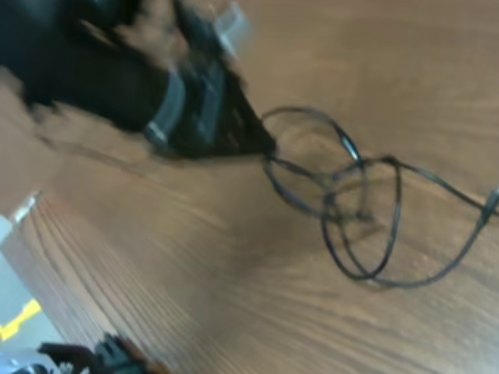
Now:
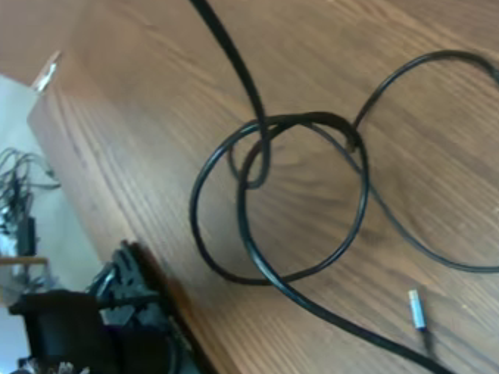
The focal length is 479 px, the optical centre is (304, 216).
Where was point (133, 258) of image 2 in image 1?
[117, 347]
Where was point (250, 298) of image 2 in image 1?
[227, 359]
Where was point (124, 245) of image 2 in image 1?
[108, 337]
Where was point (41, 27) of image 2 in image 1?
[29, 168]
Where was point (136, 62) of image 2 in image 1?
[118, 192]
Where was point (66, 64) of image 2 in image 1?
[47, 198]
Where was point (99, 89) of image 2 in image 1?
[80, 215]
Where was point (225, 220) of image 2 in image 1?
[204, 303]
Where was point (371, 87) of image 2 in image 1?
[318, 194]
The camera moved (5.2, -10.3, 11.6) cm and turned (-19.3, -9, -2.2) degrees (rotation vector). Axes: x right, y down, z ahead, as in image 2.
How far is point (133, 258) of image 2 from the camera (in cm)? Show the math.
Same point in image 1: (117, 347)
Lens distortion: small
With the camera's turn undone = (117, 347) rotated by (19.3, 9, 2.2) degrees = (203, 175)
Parallax in y = 175 - 258 = -83 px
Pixels from centre = 175 - 216 = -41 px
Depth = (focal length · move down - pixels from centre · move ahead) / parallax = (479 · (-10.3) - (-41) · 11.6) / (-83) = (-4933.7 - (-475.6)) / (-83) = -4458.1 / (-83) = 53.7 cm
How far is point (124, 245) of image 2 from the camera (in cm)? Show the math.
Same point in image 1: (108, 337)
Lens distortion: small
With the camera's turn undone = (108, 337) rotated by (19.3, 9, 2.2) degrees = (194, 165)
Parallax in y = 165 - 245 = -80 px
Pixels from centre = 165 - 216 = -51 px
Depth = (focal length · move down - pixels from centre · move ahead) / parallax = (479 · (-10.3) - (-51) · 11.6) / (-80) = (-4933.7 - (-591.6)) / (-80) = -4342.1 / (-80) = 54.3 cm
